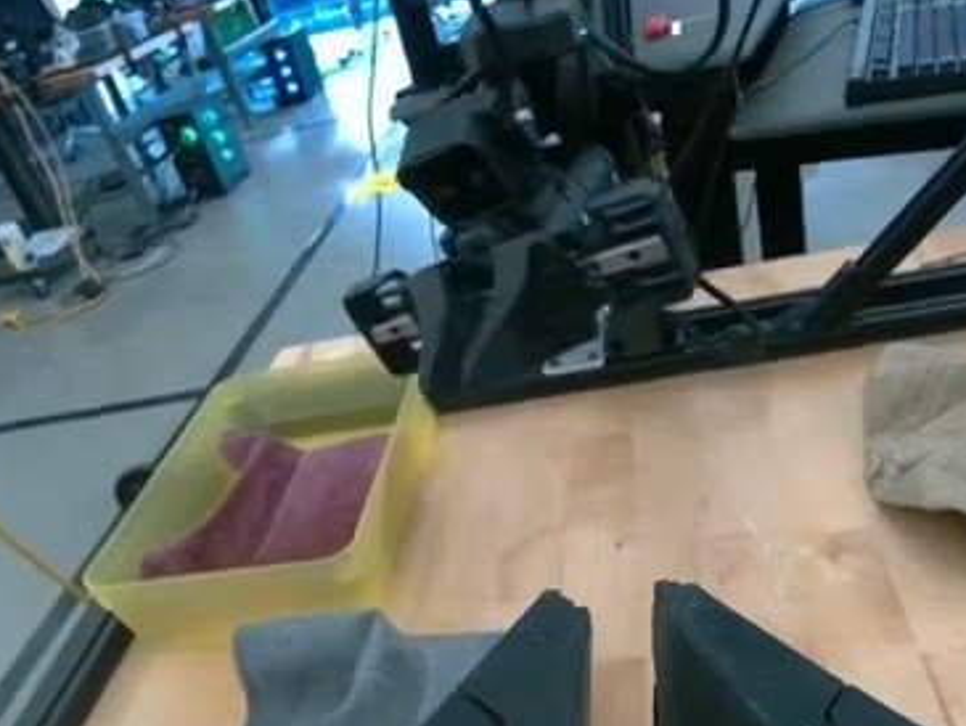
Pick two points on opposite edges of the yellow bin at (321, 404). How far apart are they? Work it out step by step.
True size ≈ 23.0 cm
Edges: (103, 544), (429, 461)
Apparent size = sqrt((429 - 103)^2 + (544 - 461)^2) = 336 px
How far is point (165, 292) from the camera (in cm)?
396.7
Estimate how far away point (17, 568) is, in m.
2.36
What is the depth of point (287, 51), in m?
5.49
